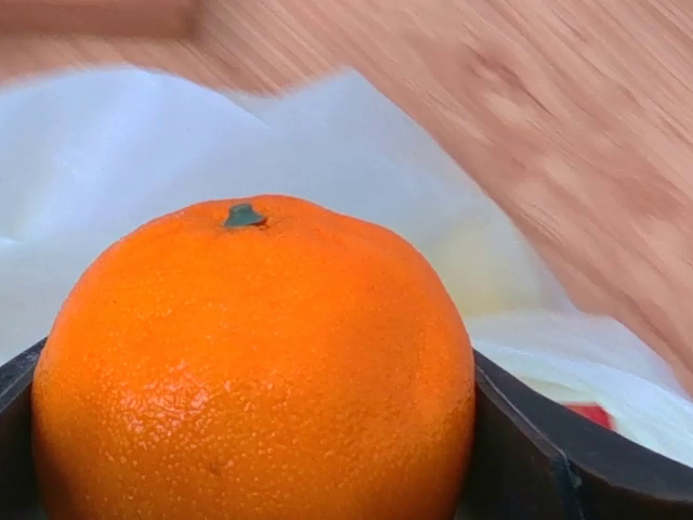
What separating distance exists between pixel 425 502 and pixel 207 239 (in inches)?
2.01

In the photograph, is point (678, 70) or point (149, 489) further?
point (678, 70)

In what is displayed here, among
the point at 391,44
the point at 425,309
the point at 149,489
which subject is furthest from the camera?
the point at 391,44

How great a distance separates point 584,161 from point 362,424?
38.2 centimetres

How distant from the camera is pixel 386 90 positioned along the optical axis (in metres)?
0.433

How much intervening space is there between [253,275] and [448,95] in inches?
14.07

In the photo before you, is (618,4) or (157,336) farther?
(618,4)

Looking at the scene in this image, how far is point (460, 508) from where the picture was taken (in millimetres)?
118

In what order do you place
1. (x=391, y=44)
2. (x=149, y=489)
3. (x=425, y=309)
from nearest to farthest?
(x=149, y=489) → (x=425, y=309) → (x=391, y=44)

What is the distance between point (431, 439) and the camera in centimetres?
10.3

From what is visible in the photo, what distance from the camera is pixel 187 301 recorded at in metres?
0.100

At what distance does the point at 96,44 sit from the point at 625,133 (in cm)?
32.6

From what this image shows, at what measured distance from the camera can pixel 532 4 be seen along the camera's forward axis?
1.485 ft

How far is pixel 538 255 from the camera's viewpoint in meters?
0.430

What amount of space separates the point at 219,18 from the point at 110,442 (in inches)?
14.88

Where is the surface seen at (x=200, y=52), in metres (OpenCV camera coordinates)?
(-0.090, -0.127, 0.421)

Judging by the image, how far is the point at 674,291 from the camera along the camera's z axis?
1.440 ft

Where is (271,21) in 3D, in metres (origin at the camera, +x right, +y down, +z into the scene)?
(-0.047, -0.147, 0.430)

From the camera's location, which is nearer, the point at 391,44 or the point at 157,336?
the point at 157,336

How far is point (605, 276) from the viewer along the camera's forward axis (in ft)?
1.427

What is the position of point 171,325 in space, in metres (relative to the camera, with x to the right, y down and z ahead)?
(-0.025, 0.009, 0.098)

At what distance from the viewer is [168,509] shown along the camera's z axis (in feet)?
0.298

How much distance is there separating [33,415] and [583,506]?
0.081 metres
